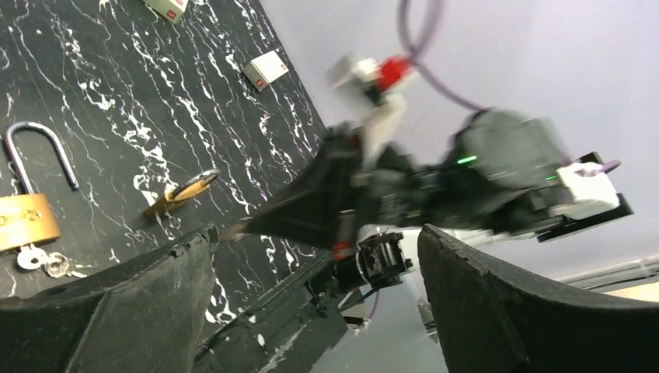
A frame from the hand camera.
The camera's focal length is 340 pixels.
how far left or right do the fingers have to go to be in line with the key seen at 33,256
0.256 m to the left

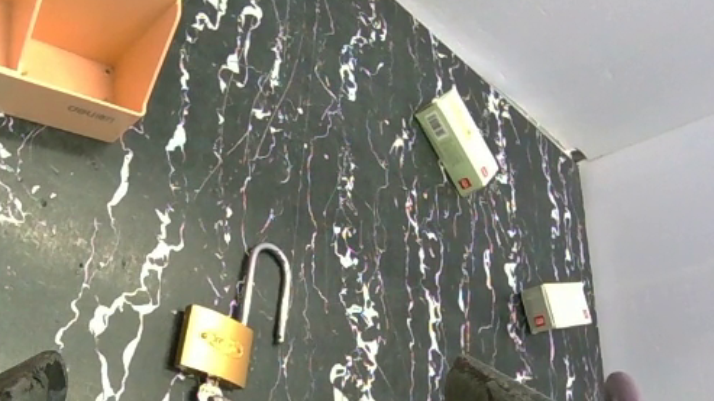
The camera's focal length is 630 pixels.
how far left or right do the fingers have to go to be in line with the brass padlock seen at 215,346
0.032 m to the left

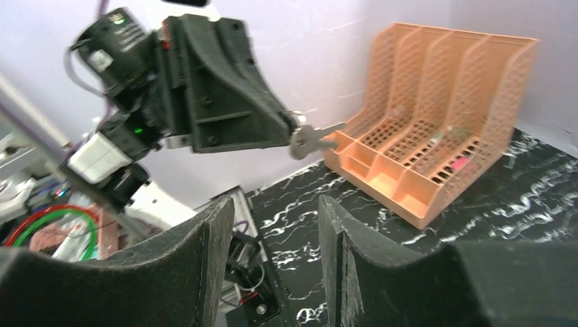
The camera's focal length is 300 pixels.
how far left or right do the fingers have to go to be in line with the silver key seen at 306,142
0.019 m to the right

